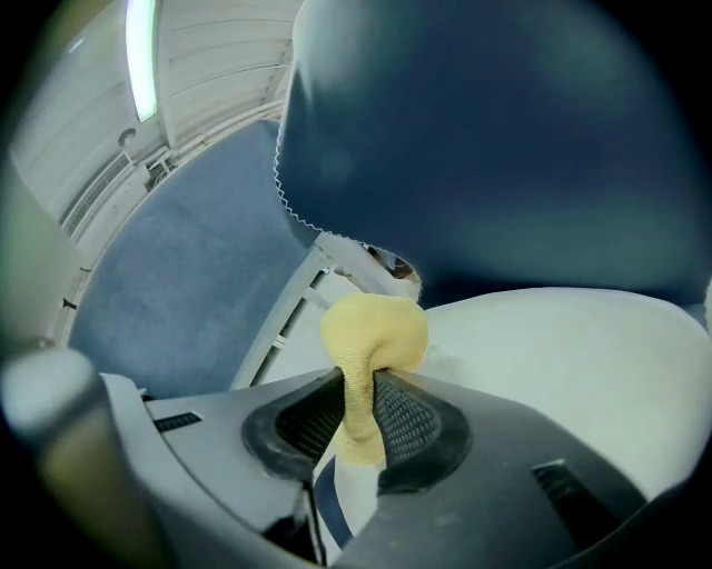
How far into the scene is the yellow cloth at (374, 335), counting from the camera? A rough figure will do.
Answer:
11 cm
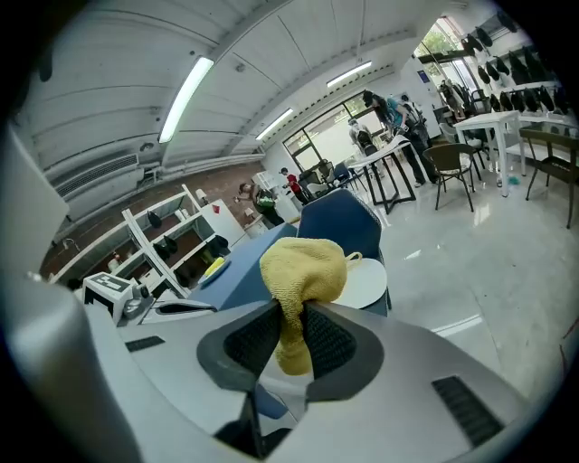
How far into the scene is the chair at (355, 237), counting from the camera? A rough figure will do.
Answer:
64 cm
